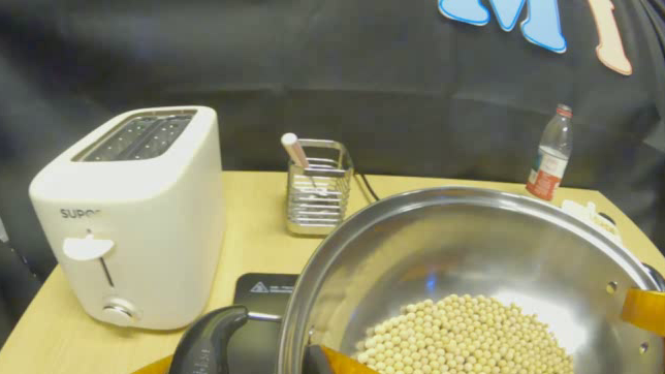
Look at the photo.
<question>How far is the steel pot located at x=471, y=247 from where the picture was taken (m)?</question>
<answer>0.240 m</answer>
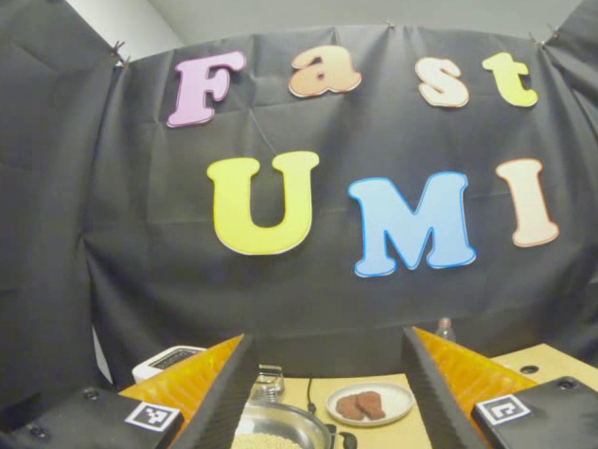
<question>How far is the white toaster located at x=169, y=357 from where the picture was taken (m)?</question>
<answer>0.646 m</answer>
